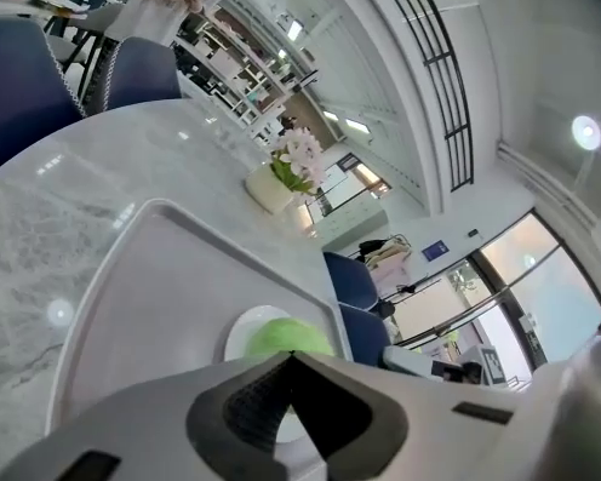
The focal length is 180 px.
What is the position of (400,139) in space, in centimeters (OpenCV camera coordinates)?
(191.5, -196.9, 315.1)

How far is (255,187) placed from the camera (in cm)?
42.9

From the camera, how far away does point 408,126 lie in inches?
96.14

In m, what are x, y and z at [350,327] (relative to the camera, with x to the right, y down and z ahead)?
(0.152, 0.255, 0.494)

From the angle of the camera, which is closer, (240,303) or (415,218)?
(240,303)

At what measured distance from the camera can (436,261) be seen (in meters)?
2.921

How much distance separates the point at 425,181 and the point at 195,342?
391.6 centimetres

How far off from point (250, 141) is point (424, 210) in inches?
156.54

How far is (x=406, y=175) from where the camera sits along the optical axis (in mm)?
3875

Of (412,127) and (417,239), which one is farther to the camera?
(417,239)

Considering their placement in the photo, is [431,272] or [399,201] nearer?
[431,272]

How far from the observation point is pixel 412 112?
2.227 meters

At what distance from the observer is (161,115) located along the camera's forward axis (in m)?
0.296

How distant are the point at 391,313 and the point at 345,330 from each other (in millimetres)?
2917

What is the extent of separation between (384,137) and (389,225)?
1962 mm

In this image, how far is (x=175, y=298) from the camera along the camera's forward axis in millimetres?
138

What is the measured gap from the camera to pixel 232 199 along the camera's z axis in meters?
0.351
